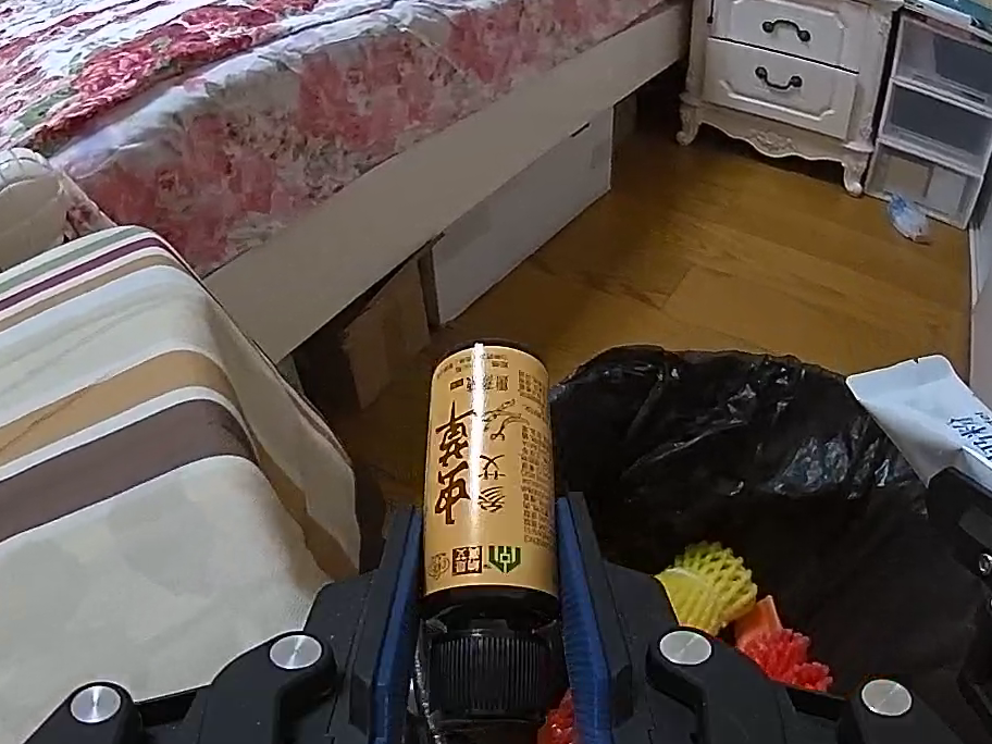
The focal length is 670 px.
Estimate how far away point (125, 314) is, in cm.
26.0
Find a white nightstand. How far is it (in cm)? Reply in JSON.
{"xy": [793, 58], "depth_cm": 141.3}
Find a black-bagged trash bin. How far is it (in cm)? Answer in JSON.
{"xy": [752, 431], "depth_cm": 31.1}
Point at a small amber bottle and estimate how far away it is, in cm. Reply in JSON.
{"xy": [486, 482], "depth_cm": 11.0}
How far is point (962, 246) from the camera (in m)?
1.364
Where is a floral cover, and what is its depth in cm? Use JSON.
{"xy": [281, 52], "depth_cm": 64.4}
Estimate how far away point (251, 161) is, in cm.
65.2
